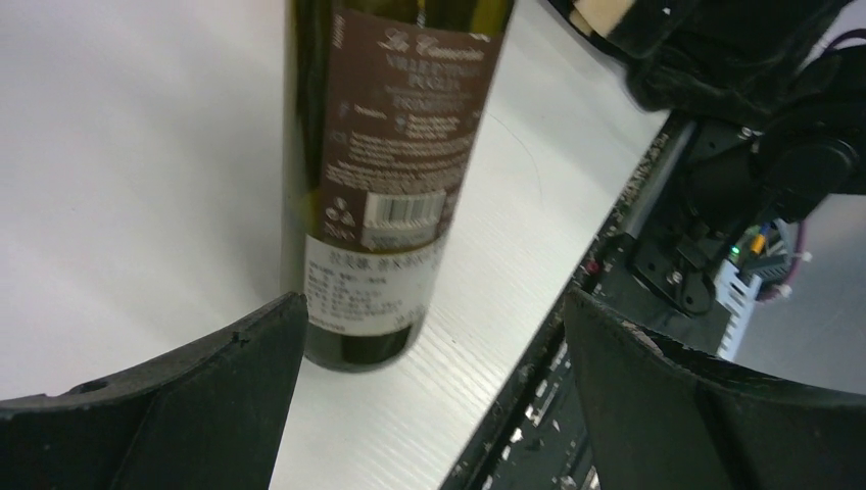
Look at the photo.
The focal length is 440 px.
the wine bottle L/R	Left
fingertips to the wine bottle along approach axis	3.6 cm
